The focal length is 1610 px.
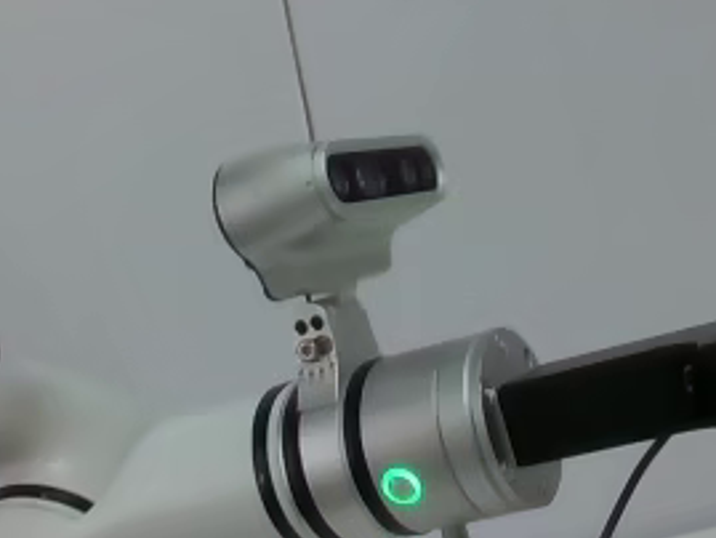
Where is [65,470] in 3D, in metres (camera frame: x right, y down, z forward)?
(-0.102, 0.070, 0.569)

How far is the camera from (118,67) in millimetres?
832

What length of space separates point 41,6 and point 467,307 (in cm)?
27.3

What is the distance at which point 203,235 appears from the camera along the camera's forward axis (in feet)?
2.765

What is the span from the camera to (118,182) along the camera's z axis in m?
0.835

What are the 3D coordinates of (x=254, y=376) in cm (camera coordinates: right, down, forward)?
(-5.5, 5.7, 85.1)

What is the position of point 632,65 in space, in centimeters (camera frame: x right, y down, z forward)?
(14.9, -11.1, 87.0)

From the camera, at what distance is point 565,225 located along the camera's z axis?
0.869 meters

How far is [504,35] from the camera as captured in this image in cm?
85.9

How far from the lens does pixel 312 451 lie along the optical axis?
0.532 metres

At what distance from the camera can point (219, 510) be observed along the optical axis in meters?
0.547

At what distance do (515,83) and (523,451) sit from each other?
389 millimetres

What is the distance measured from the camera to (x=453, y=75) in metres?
0.857

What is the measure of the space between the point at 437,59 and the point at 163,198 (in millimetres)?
163

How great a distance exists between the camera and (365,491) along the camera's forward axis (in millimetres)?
525

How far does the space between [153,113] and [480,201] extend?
180 millimetres

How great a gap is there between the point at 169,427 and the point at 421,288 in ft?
1.006

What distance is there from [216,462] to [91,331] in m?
0.303
